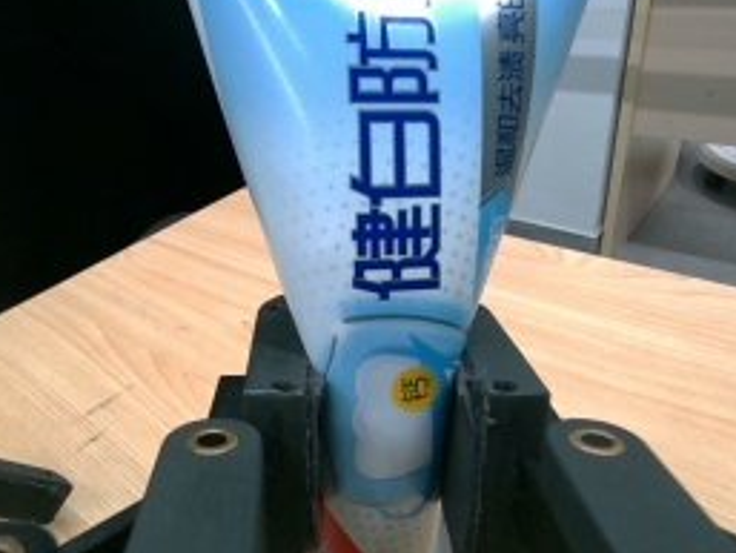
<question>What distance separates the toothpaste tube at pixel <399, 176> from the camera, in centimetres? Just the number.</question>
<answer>7.4</answer>
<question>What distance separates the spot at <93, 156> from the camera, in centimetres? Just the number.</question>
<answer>137.3</answer>
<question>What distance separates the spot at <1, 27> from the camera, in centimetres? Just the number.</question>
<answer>113.1</answer>
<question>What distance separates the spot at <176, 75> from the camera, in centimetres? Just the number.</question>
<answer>150.7</answer>
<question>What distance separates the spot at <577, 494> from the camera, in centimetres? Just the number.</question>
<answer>6.3</answer>
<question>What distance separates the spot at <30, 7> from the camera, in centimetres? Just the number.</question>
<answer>116.6</answer>
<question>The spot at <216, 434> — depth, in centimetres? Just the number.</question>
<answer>7.0</answer>
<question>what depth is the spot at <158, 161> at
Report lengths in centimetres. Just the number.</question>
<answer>153.5</answer>
